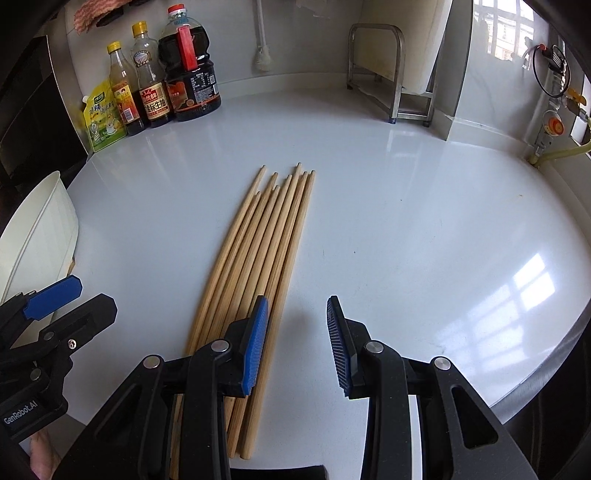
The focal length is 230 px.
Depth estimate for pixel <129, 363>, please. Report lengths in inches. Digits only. 4.6
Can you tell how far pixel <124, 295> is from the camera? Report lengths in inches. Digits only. 5.8
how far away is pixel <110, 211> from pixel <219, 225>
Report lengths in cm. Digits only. 17.8
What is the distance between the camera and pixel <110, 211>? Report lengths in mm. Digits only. 215
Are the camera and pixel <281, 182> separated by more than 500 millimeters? No.
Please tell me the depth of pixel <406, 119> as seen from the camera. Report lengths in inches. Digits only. 12.0
